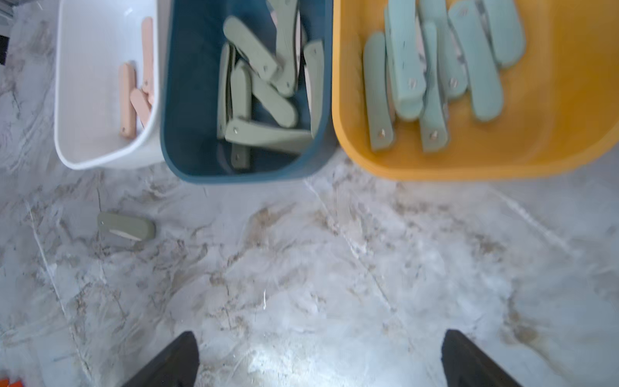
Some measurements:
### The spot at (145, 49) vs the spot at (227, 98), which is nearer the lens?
spot at (227, 98)

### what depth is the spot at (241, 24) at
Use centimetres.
27.2

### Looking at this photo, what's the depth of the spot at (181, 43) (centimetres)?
26.7

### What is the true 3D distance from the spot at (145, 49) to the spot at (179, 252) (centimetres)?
24.9

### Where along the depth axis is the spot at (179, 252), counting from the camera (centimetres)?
30.7

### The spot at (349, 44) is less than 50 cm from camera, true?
Yes.

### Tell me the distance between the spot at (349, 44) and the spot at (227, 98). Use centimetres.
14.4

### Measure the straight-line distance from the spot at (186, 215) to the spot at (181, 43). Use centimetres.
17.0

